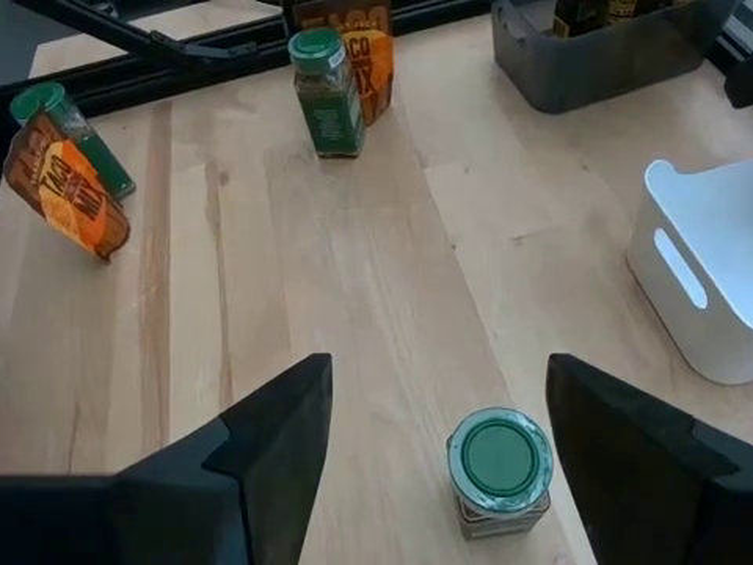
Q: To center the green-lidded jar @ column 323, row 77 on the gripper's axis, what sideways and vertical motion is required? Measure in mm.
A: Left by 66 millimetres, up by 68 millimetres.
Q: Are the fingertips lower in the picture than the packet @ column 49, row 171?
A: Yes.
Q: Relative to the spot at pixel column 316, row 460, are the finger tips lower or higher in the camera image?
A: Higher.
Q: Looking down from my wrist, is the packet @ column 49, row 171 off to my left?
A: Yes.
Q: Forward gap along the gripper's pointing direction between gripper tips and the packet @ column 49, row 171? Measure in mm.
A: 301 millimetres.
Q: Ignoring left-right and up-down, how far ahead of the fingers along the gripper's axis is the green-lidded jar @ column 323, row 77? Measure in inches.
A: 13.4 inches.
